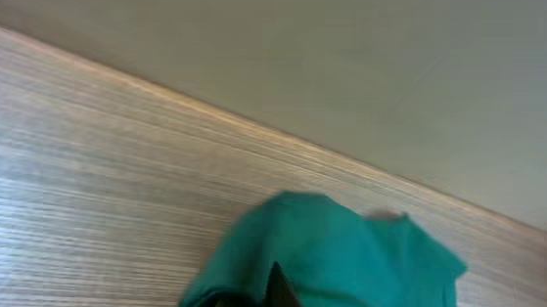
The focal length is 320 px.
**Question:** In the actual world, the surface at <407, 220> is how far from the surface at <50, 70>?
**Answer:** ~40.4 centimeters

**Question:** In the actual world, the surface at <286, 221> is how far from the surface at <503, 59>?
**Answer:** ~21.0 centimeters

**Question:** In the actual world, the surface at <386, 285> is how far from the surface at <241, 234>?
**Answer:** ~18.1 centimeters

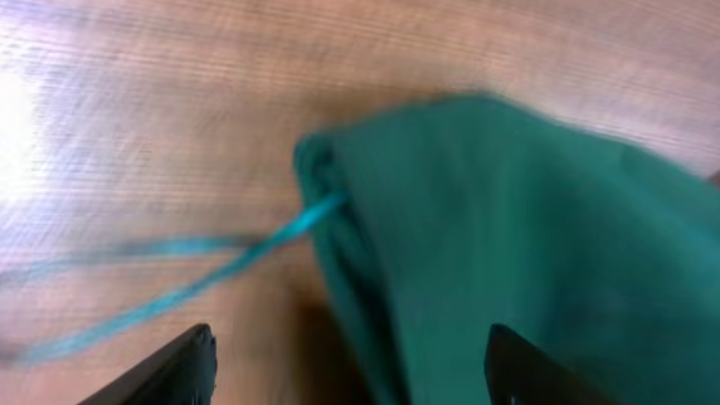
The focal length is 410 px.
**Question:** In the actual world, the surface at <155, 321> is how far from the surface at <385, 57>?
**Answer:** ~12.4 centimeters

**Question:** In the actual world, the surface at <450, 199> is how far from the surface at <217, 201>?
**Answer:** ~8.4 centimeters

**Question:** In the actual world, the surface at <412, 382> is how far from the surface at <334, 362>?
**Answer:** ~3.2 centimeters

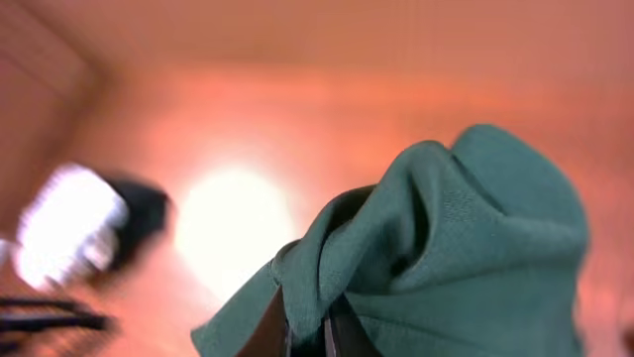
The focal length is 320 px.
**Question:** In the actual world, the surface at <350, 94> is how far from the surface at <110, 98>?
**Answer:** ~61.7 centimeters

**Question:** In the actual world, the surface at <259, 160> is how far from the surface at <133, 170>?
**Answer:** ~28.8 centimeters

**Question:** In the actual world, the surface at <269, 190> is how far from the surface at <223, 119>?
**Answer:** ~21.0 centimeters

